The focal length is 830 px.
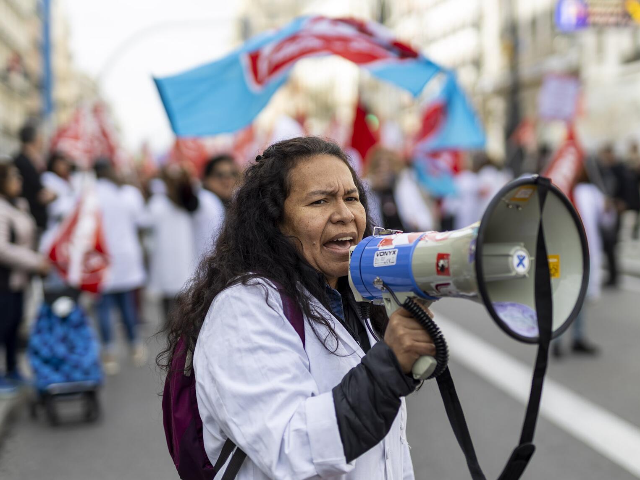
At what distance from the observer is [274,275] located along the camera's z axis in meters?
1.89

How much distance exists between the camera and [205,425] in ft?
6.17

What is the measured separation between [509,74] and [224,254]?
38877 millimetres

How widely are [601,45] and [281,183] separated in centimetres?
3459

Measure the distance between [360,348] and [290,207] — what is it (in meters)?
0.38

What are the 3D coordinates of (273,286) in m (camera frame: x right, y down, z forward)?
(-0.10, 0.10, 1.85)

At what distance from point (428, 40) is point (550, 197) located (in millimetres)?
56504

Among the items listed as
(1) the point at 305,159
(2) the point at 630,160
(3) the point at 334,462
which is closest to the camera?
(3) the point at 334,462

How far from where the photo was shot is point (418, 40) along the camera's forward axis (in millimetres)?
55532

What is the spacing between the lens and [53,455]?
5.07m

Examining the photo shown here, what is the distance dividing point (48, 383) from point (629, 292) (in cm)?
785

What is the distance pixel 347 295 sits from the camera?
2.05 m

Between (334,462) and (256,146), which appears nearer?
(334,462)

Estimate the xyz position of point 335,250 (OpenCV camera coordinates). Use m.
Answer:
(0.04, 0.02, 1.98)

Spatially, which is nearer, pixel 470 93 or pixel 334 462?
pixel 334 462

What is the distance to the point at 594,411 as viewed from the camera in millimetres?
5524

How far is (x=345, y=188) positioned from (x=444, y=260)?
0.45 m

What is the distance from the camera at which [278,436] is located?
1638 mm

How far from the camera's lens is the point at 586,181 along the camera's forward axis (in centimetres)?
802

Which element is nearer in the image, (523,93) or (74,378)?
(74,378)

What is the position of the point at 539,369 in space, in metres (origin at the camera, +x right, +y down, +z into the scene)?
(0.44, 0.26, 1.66)

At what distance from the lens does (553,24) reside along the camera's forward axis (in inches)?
1477

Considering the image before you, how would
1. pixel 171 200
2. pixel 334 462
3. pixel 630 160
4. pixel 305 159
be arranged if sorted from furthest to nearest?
pixel 630 160 → pixel 171 200 → pixel 305 159 → pixel 334 462
